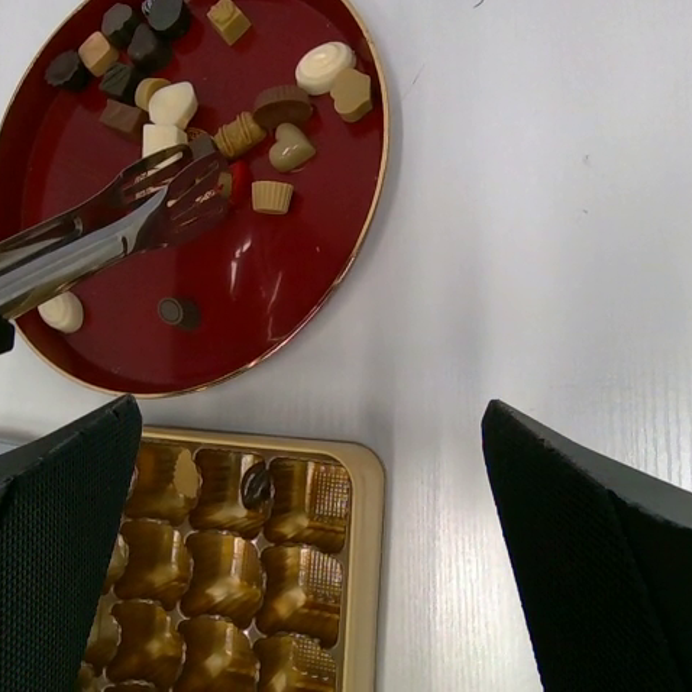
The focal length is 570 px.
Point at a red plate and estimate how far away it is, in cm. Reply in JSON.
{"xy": [261, 272], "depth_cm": 35.2}
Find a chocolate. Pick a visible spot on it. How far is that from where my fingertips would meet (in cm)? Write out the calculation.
Where the fingertips would meet: at (308, 412), depth ≈ 14.9 cm
Chocolate: at (151, 54), depth ≈ 38.9 cm
Ahead = object depth - fingertip depth = 38.9 - 14.9 = 24.0 cm
Right of the fingertips ≈ -11.3 cm
Down from the fingertips ≈ -21.8 cm
Total distance = √(ahead² + right² + down²) = √(24.0² + (-11.3)² + (-21.8)²) = 34.3 cm
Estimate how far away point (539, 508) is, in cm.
11.1
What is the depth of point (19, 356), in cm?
41.7
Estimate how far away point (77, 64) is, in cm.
40.9
